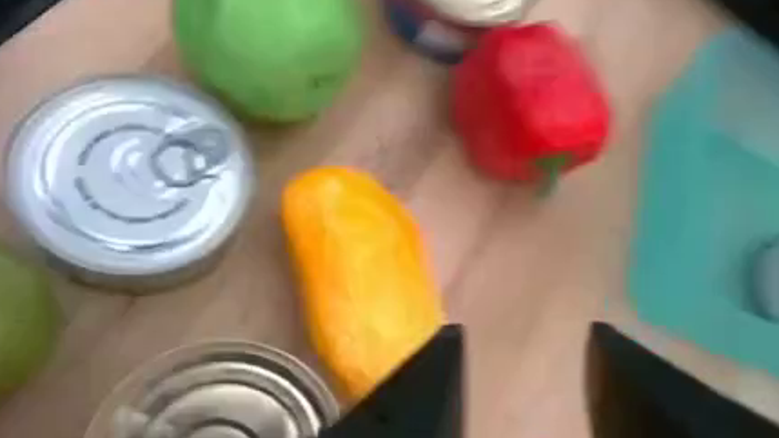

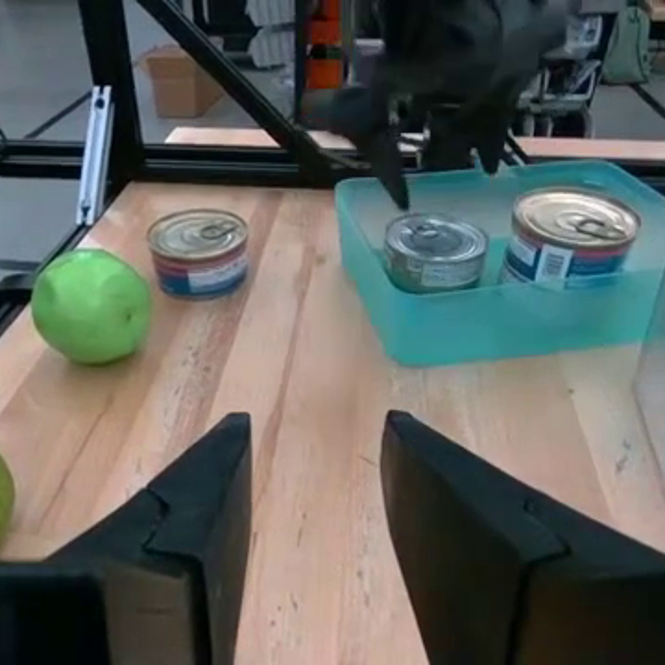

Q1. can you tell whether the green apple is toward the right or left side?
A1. Left.

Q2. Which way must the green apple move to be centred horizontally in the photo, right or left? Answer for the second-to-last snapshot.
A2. Right.

